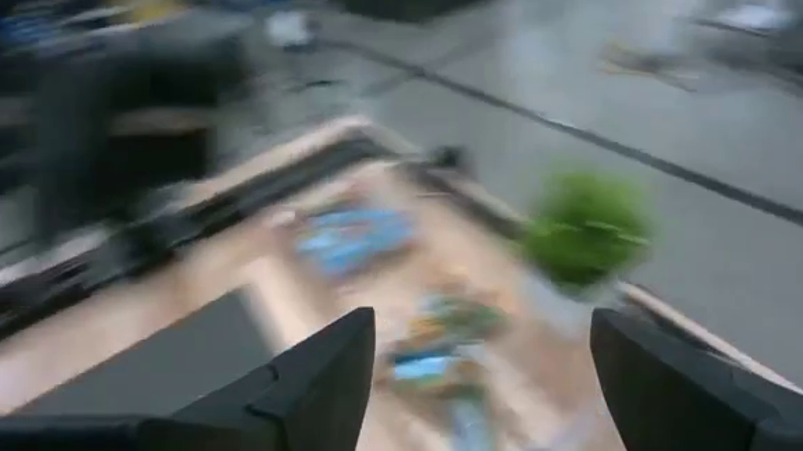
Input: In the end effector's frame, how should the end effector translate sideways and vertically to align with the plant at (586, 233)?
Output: Right by 9.8 cm, down by 5.3 cm
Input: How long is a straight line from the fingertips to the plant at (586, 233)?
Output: Approx. 25.2 cm
